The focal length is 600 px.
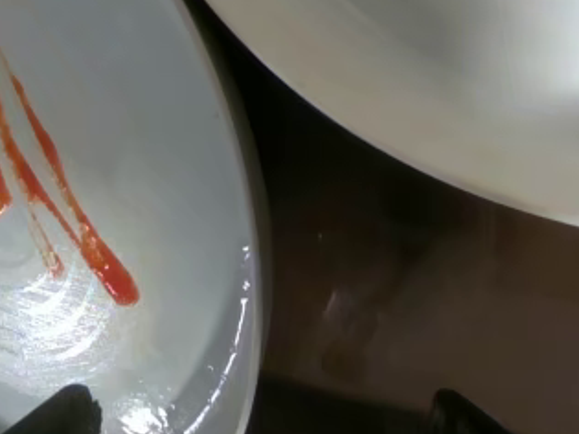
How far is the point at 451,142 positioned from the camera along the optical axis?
9.1cm

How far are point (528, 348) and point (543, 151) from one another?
0.046 meters

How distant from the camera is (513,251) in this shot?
0.113 meters

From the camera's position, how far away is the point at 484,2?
97 millimetres

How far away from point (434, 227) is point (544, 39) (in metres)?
0.040

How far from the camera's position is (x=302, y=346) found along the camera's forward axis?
14.3 centimetres

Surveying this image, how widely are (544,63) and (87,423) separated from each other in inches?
3.60

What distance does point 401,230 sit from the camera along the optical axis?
0.400ft

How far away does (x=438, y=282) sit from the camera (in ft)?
0.402

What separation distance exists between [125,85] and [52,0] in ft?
0.088

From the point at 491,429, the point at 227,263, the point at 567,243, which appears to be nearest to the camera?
the point at 491,429

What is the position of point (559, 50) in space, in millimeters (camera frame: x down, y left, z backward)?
(-26, -42, -95)

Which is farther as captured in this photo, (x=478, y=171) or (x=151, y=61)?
(x=151, y=61)

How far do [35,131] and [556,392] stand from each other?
130 mm

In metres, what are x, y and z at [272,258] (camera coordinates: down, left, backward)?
(0.009, 0.004, -0.138)

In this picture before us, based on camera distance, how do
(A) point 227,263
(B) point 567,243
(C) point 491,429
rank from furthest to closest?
(A) point 227,263, (B) point 567,243, (C) point 491,429

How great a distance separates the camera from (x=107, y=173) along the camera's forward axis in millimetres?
138

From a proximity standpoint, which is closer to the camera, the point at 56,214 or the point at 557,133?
the point at 557,133

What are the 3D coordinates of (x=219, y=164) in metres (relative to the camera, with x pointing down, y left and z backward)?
(-0.011, 0.015, -0.124)

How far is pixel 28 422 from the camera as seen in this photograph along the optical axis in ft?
0.253

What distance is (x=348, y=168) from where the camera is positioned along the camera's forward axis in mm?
122

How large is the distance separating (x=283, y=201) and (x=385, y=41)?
44 millimetres
